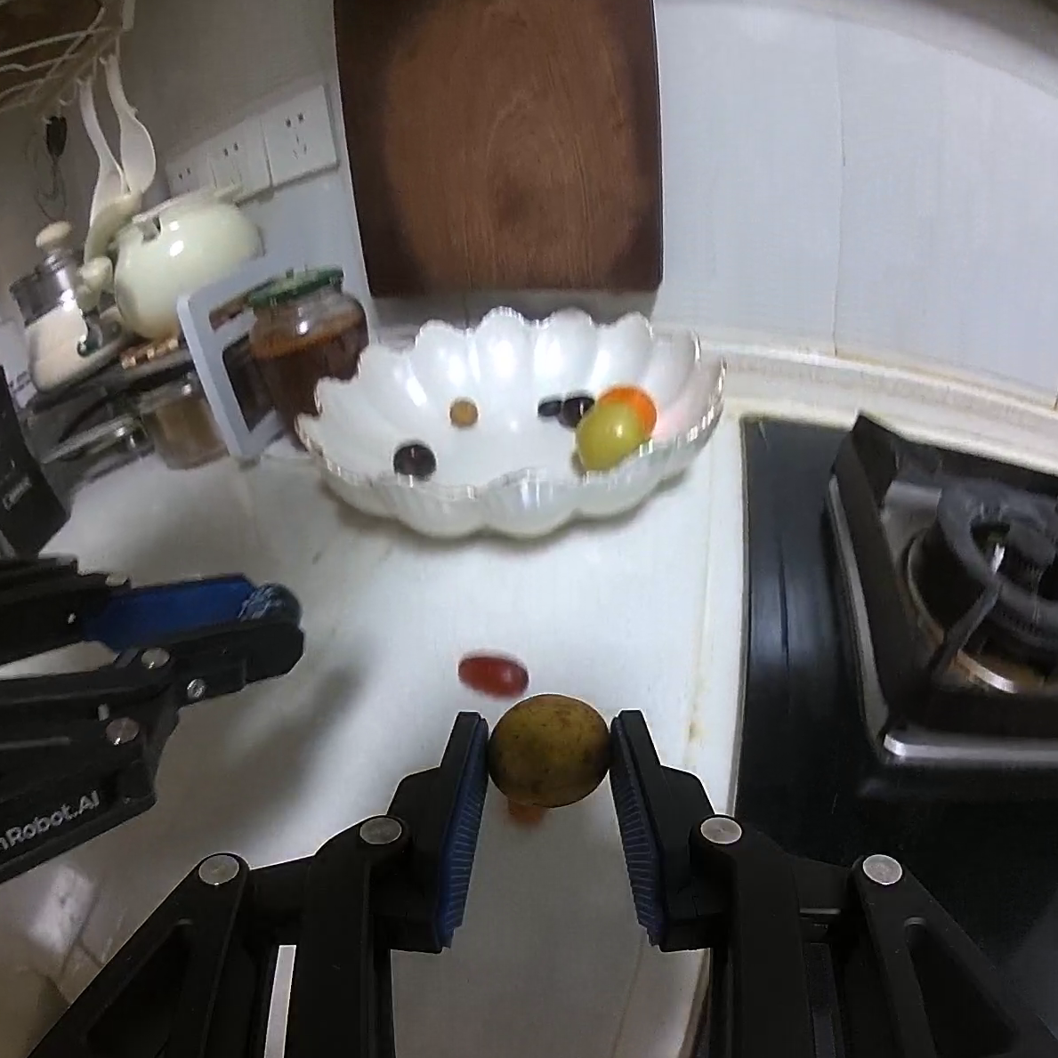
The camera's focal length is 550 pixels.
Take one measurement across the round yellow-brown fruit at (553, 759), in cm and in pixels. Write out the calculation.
Real size ≈ 2.6 cm
Opposite edges: (523, 698), (575, 803)
Apparent size = √((575 − 523)² + (803 − 698)²) = 117 px
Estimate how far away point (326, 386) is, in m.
0.361
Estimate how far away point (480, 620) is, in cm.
27.6
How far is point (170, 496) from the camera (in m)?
0.421
